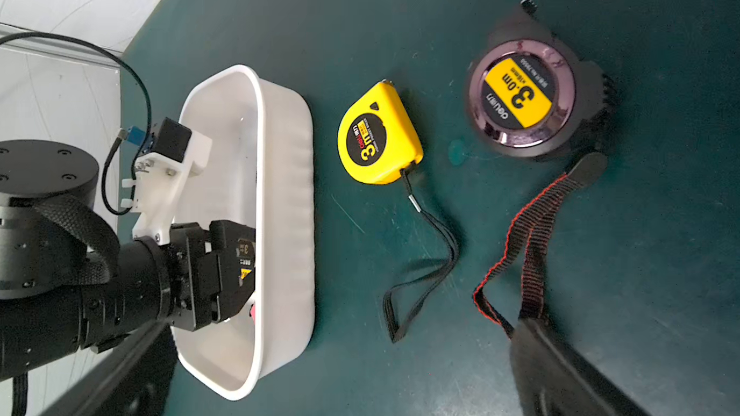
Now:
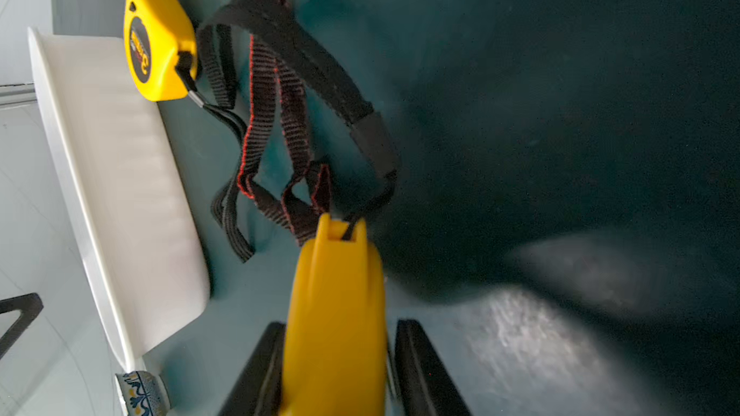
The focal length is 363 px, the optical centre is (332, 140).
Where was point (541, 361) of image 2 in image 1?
out of view
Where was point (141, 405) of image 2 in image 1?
hidden
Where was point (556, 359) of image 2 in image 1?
out of view
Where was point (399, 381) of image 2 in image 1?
moved
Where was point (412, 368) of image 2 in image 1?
on the gripper
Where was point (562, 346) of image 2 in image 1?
out of view
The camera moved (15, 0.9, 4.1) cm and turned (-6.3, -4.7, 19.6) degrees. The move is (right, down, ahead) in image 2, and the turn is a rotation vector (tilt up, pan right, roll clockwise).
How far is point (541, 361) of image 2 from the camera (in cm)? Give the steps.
Match in image 1: out of view, so can't triangulate
Estimated depth: about 9.5 cm
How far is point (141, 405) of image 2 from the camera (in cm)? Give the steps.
Match in image 1: hidden, so can't triangulate
Estimated depth: about 53.9 cm
